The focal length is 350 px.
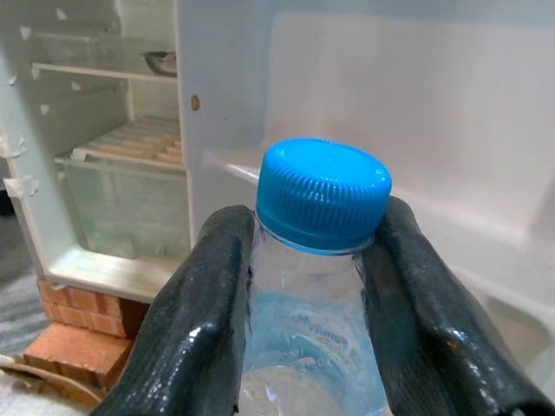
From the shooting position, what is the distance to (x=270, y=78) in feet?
1.209

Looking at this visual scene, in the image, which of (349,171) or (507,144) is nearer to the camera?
(349,171)

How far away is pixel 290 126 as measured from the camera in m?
0.369

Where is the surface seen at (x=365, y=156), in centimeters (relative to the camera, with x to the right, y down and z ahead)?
(2.2, -1.2, 8.5)

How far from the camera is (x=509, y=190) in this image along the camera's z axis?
0.247 metres

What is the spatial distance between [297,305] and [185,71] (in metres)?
0.305

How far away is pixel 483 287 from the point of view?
0.726ft

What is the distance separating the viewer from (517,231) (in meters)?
0.248

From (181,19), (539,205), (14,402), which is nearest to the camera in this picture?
(539,205)

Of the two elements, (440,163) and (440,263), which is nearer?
(440,263)

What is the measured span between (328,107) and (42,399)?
87.5 centimetres

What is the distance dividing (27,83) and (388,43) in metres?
0.633

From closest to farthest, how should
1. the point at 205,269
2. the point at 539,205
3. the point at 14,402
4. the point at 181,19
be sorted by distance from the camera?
the point at 205,269
the point at 539,205
the point at 181,19
the point at 14,402

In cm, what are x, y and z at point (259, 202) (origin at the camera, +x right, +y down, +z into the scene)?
(-0.4, -0.1, 8.0)

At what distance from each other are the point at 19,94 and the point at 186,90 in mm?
451

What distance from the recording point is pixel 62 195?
2.407 feet

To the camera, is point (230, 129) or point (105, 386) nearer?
point (230, 129)

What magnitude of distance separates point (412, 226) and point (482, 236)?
0.721 ft

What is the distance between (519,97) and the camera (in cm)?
22.8

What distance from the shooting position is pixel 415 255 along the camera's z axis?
67 millimetres

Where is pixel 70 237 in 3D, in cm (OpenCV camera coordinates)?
(-46.0, 7.5, 78.2)

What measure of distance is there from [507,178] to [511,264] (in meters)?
0.061

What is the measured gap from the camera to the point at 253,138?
397 mm
